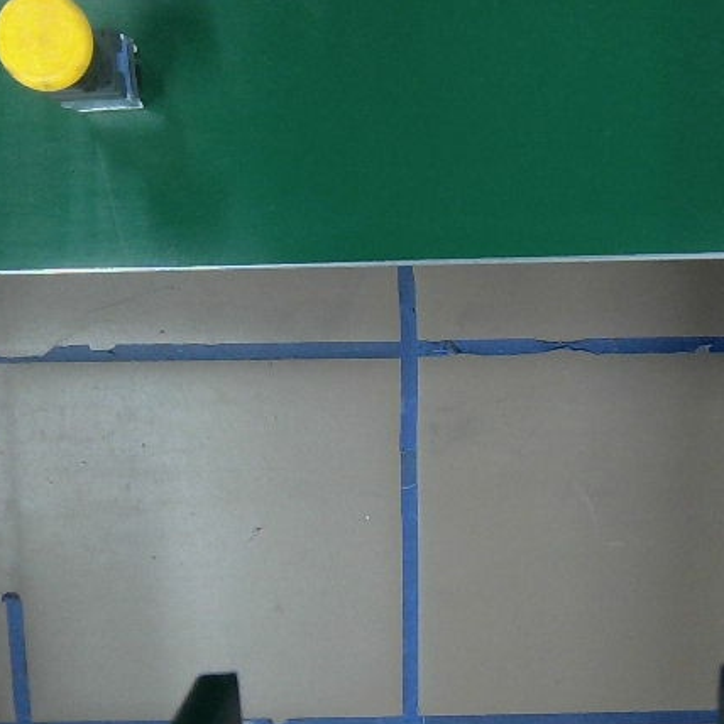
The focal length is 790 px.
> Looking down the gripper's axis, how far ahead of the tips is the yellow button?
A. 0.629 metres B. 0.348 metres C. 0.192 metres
C
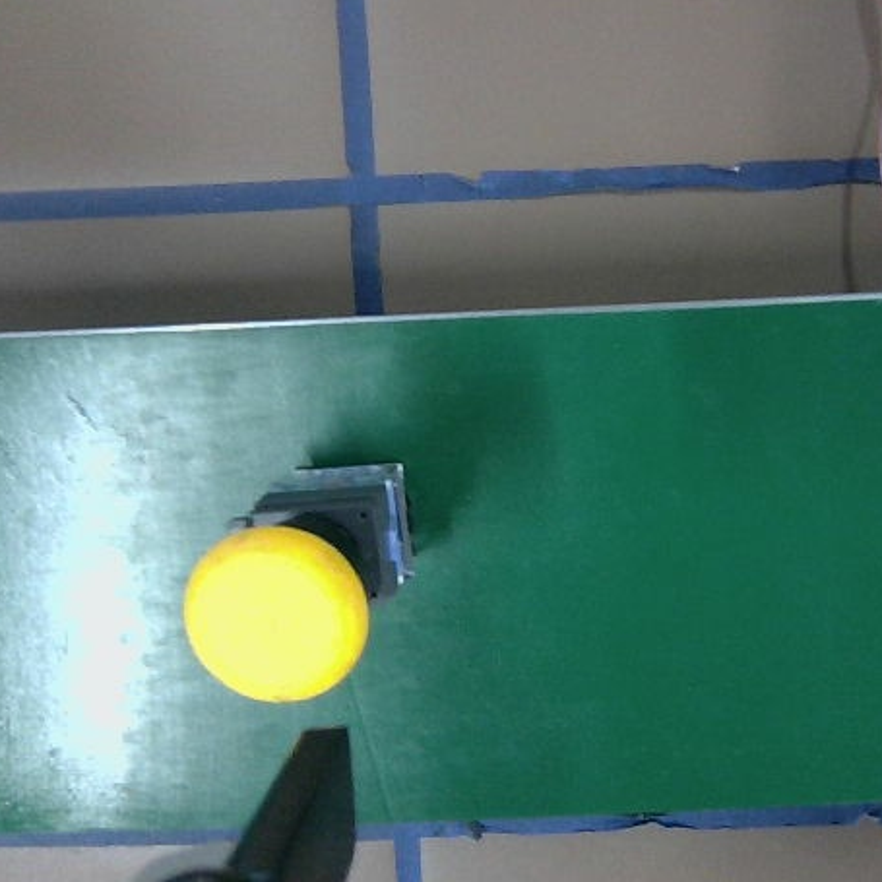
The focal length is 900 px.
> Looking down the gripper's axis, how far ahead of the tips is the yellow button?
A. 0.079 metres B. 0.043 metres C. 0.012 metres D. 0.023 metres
B
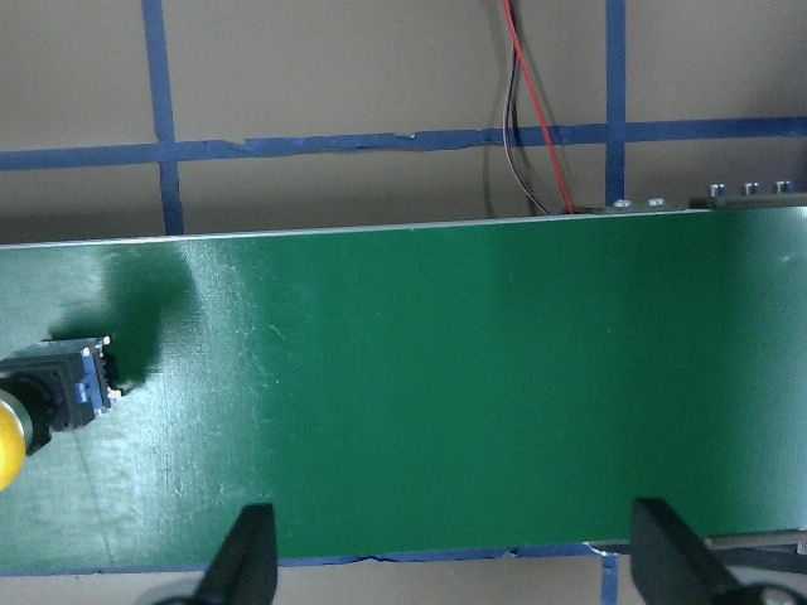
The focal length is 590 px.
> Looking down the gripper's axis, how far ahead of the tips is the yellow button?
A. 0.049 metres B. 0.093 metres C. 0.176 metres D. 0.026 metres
A
